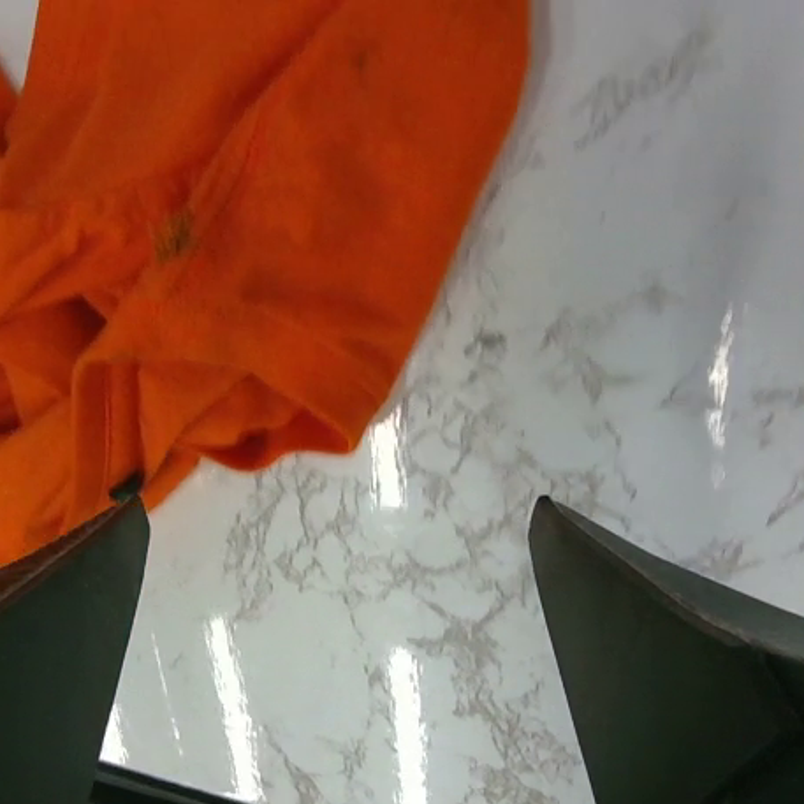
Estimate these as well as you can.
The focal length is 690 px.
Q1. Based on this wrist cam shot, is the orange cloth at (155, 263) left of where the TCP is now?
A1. yep

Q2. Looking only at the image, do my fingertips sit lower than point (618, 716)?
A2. nope

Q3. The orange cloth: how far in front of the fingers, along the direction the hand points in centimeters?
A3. 7.9 cm

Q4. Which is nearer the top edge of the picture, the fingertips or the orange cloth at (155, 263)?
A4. the orange cloth at (155, 263)

